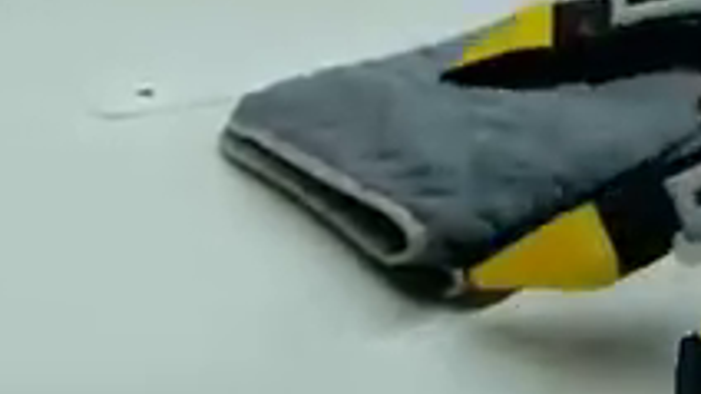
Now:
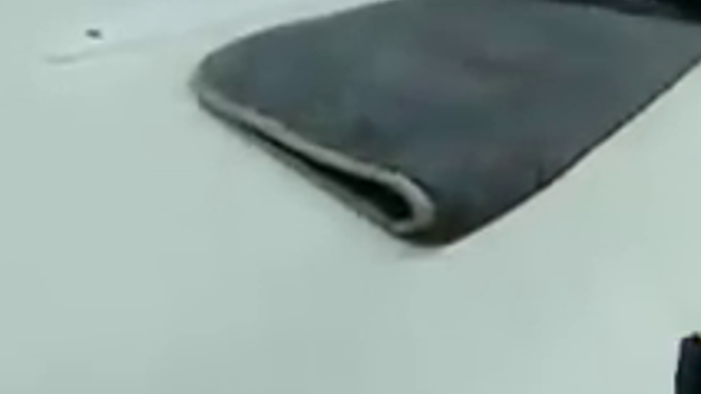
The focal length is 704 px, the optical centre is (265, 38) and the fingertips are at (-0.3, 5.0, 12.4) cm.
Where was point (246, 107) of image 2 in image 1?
[270, 164]
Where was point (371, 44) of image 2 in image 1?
[393, 90]
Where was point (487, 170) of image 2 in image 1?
[494, 207]
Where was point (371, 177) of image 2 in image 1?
[375, 206]
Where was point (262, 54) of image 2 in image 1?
[288, 98]
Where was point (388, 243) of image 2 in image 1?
[395, 296]
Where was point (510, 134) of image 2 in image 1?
[521, 175]
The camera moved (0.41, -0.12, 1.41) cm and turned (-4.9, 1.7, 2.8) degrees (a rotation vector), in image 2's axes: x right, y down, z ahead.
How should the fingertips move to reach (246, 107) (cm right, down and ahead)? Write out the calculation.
Match in image 1: (270, 164)
Lens distortion: small
Corrected for the turn = (270, 164) rotated by (4.9, -1.7, -2.8) degrees = (254, 103)
Shift in x = 254 - 246 = 8 px, too small to triangulate
Depth ≈ 28.1 cm
Right of the camera = (x - centre x) × depth / focal length = (246 - 265) × 28.1 / 704 = -0.8 cm
Down from the camera = (y - centre y) × depth / focal length = (107 - 38) × 28.1 / 704 = 2.8 cm
Offset = (right, down, depth) - fingertips = (-0.8, 2.8, 28.1) - (-0.3, 5.0, 12.4) = (-0.5, -2.2, 15.7) cm
Between the fingers? no
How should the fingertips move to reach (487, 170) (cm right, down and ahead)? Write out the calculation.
Match in image 1: (494, 207)
Lens distortion: too large to triangulate
Depth ≈ 23.2 cm
Right of the camera ≈ 7.7 cm
Down from the camera ≈ 4.5 cm
Offset = (right, down, depth) - fingertips = (7.7, 4.5, 23.2) - (-0.3, 5.0, 12.4) = (8.0, -0.5, 10.8) cm
Between the fingers? no
